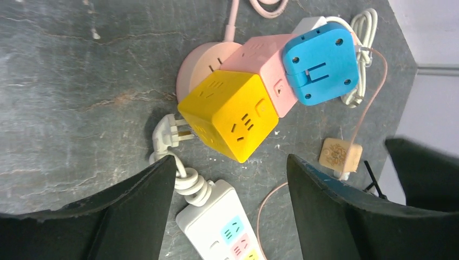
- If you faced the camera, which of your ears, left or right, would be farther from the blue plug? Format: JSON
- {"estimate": "right"}
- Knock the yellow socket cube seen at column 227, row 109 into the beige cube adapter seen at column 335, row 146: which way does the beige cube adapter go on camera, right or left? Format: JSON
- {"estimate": "right"}
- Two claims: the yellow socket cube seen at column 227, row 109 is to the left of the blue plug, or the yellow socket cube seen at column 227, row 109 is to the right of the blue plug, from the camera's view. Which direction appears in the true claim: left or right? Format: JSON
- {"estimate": "left"}
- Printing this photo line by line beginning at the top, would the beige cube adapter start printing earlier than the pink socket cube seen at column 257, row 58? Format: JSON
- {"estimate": "no"}
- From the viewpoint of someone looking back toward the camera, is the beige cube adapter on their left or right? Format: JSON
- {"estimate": "left"}
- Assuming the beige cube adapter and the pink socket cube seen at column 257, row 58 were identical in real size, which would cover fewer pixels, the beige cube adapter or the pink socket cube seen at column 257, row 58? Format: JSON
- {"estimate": "the beige cube adapter"}
